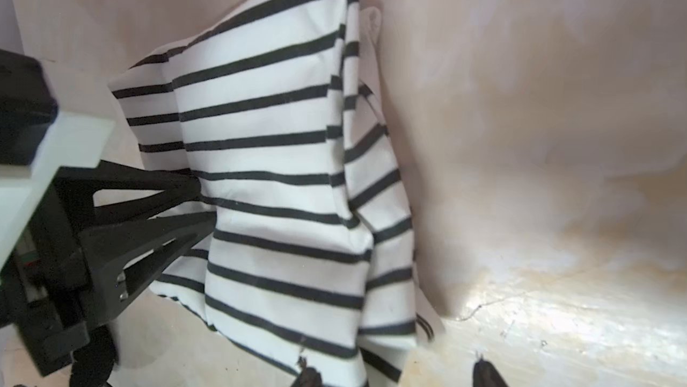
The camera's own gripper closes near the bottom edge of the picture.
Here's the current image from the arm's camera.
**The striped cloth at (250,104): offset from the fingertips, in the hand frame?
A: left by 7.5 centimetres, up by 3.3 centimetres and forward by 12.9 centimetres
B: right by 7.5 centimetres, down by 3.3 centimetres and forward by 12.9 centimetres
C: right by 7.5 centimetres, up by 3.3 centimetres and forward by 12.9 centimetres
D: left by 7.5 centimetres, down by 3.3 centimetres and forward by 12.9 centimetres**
A

